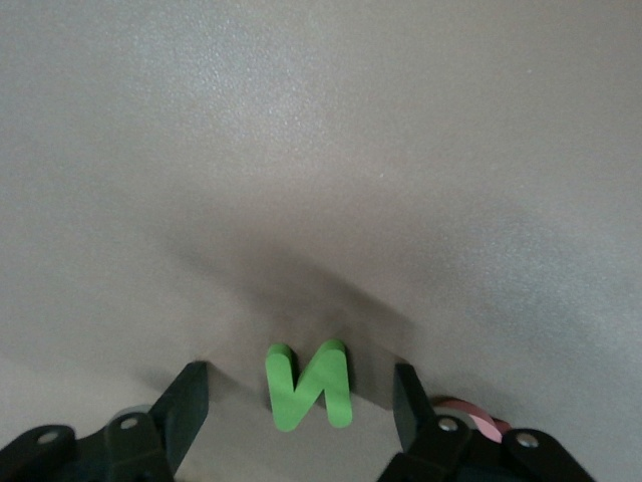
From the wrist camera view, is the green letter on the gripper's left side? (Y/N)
N

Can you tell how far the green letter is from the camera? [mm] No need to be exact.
142mm

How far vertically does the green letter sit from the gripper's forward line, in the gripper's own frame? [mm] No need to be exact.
18mm up

